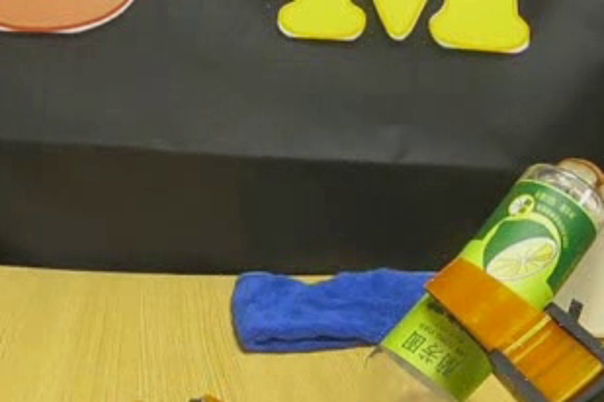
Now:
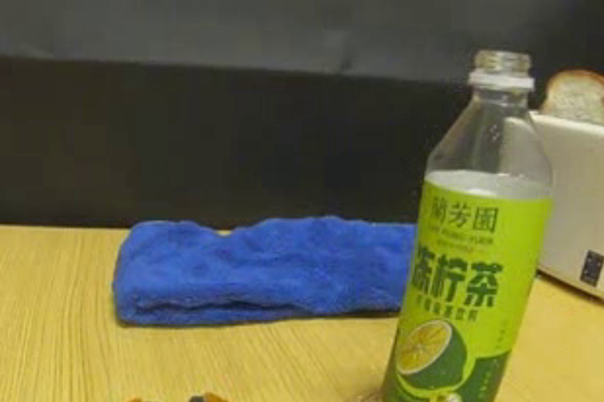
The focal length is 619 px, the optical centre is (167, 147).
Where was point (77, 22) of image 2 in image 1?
[198, 121]
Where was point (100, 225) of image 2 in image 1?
[212, 273]
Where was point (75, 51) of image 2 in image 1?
[196, 144]
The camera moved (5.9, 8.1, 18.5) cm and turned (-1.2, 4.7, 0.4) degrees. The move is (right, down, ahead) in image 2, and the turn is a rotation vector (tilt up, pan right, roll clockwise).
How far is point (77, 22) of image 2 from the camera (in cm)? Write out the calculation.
Match in image 1: (198, 121)
Lens distortion: too large to triangulate
Depth ≈ 55.8 cm
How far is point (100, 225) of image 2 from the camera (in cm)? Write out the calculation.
Match in image 1: (212, 273)
Lens distortion: too large to triangulate
Depth ≈ 58.4 cm
